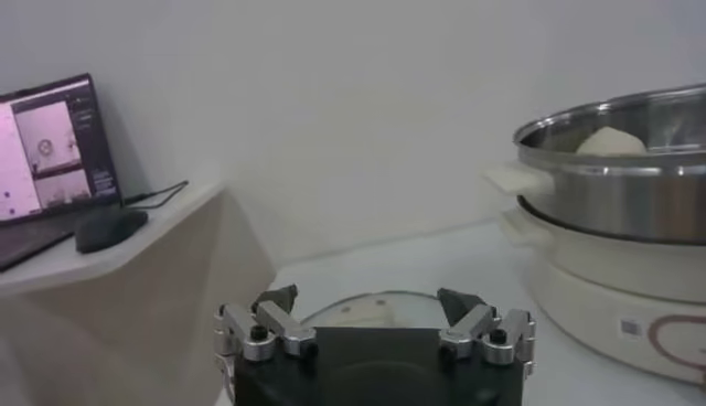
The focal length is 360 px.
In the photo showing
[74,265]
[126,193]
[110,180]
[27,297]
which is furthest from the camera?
[27,297]

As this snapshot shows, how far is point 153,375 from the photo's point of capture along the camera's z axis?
88.7 centimetres

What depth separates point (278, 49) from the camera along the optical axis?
65.2cm

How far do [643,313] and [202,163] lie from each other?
71.7 cm

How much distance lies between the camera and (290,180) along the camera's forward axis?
727 mm

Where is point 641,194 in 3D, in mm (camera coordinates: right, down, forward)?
(223, -8, 279)

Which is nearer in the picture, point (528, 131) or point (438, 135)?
point (528, 131)

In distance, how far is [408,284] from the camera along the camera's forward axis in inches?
23.26

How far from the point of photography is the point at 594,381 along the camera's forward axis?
0.353 metres

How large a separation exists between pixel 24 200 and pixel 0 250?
0.738 feet

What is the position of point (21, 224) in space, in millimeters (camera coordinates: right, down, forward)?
(-654, 39, 705)

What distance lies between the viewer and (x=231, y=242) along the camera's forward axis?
2.542 feet

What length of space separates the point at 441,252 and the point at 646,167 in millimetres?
410

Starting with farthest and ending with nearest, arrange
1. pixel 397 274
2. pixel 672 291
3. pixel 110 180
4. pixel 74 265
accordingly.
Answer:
pixel 110 180
pixel 397 274
pixel 74 265
pixel 672 291

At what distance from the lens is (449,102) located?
66.3 centimetres

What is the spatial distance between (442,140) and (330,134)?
0.214 m

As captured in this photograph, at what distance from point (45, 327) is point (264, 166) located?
0.685 metres

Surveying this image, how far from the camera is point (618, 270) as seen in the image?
1.043 feet

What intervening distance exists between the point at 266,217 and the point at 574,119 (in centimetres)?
56.6

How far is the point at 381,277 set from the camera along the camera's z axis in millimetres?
633

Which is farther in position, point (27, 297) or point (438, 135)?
point (27, 297)

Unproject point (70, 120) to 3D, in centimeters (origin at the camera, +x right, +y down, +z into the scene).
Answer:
(-53.7, -15.7, 67.6)

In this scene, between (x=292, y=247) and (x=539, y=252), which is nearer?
(x=539, y=252)
